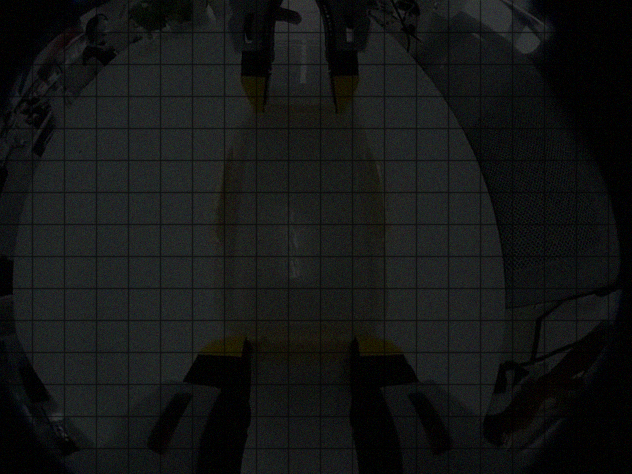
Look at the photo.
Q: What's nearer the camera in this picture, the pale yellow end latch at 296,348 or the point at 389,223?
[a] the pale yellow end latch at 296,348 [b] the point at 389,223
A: [a]
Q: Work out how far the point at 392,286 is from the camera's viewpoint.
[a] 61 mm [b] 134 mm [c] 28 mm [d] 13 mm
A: [b]
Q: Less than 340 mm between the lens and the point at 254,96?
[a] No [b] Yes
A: [b]
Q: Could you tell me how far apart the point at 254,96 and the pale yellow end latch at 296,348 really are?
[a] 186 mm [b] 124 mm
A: [a]
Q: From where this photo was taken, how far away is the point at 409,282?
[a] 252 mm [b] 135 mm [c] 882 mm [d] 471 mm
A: [b]
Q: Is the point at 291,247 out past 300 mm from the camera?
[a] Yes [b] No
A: [b]
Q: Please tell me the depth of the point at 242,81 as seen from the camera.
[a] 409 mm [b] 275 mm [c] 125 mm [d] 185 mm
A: [c]
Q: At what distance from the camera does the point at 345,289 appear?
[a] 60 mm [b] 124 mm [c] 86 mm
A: [b]
